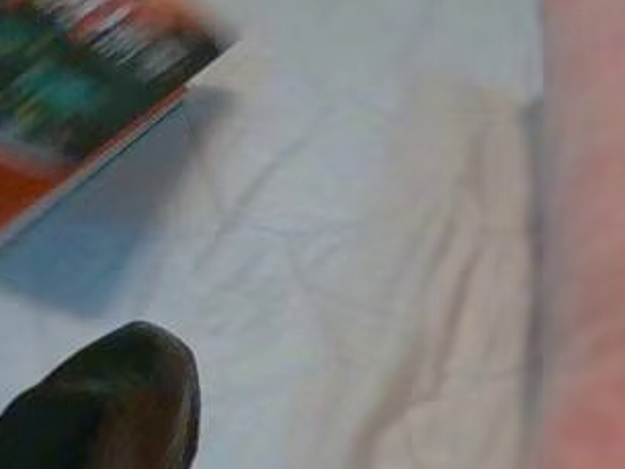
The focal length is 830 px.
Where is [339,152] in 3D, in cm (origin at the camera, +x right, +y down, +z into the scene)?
(1.5, -4.6, 48.9)

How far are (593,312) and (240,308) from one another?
6.95 inches

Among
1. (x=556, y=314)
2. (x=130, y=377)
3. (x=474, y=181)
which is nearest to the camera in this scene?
(x=130, y=377)

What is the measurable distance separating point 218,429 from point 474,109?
11.83 inches

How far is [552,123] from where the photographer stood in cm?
39.0

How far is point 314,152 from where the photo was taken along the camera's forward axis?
486mm

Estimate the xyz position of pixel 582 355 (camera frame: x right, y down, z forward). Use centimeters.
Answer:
(8.0, 3.6, 24.2)

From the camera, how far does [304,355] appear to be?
1.188 feet

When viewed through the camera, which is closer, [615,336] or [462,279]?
[615,336]

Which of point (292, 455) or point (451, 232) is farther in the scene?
point (451, 232)

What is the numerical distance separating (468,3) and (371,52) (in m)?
0.14

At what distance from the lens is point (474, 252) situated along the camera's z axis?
0.42 meters

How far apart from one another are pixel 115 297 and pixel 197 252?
46 millimetres

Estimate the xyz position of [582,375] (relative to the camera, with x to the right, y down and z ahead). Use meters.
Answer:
(0.078, 0.041, 0.235)

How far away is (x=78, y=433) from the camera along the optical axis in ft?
0.24

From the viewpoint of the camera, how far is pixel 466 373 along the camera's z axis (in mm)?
357

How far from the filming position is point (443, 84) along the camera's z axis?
1.864 ft

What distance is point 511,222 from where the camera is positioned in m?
0.45

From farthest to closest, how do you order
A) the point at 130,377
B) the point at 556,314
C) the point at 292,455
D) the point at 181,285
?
the point at 181,285 > the point at 292,455 > the point at 556,314 > the point at 130,377

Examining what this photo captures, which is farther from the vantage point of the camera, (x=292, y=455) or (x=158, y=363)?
(x=292, y=455)

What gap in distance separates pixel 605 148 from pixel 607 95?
42 millimetres

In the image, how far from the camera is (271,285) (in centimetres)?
39.5

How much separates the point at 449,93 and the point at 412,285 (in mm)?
203
